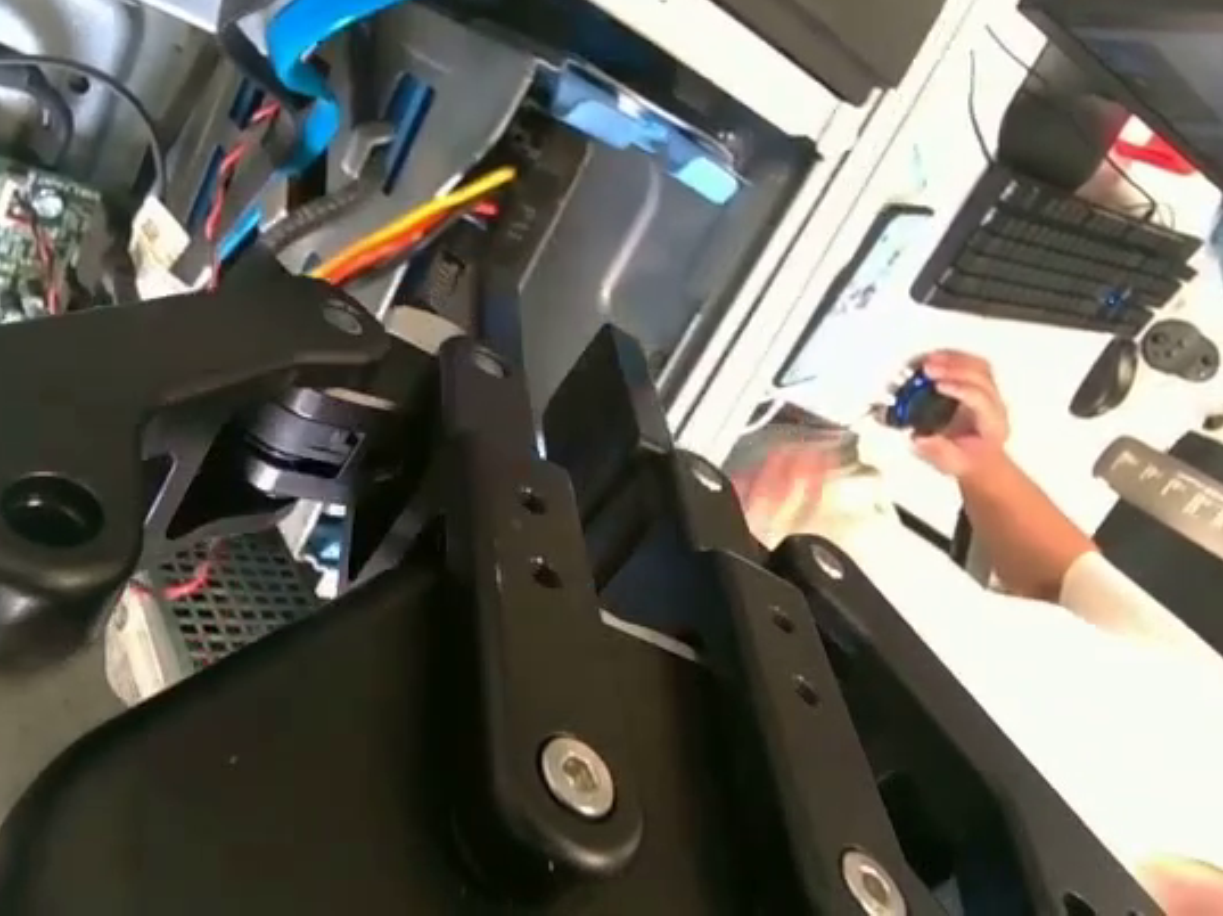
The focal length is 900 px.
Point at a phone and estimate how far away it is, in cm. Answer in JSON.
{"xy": [823, 347], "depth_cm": 70.1}
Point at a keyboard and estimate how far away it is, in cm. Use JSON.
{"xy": [1030, 254], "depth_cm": 76.3}
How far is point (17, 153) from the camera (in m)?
0.25
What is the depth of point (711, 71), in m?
0.16
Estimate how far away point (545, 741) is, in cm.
6.4
